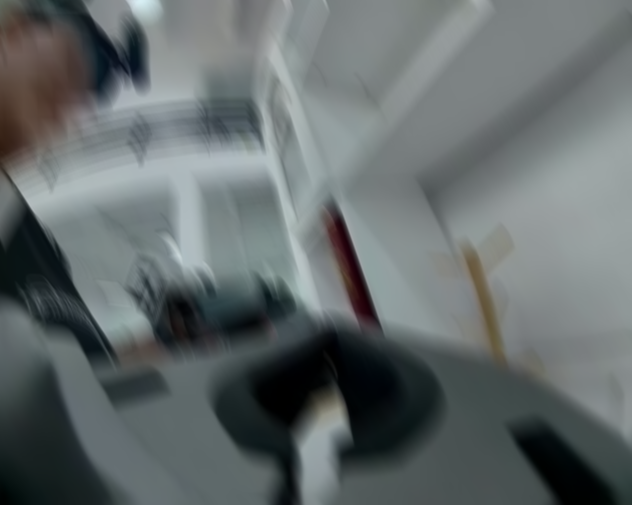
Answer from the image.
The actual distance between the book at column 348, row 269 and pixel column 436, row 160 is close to 25.6cm.
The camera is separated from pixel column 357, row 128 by 36.1cm.
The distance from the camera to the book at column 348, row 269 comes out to 32.0cm.
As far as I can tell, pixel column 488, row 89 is 12.0cm from the camera.
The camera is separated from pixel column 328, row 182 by 29.6cm.
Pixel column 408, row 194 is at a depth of 35.2cm.
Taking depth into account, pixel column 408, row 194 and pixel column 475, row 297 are 26.8cm apart.
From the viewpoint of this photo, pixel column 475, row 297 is 32.6cm away.
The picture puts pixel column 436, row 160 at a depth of 27.8cm.
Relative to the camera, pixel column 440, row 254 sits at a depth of 33.6cm.
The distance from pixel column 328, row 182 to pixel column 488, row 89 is 26.2cm.
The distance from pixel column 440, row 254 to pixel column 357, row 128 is 32.5cm.
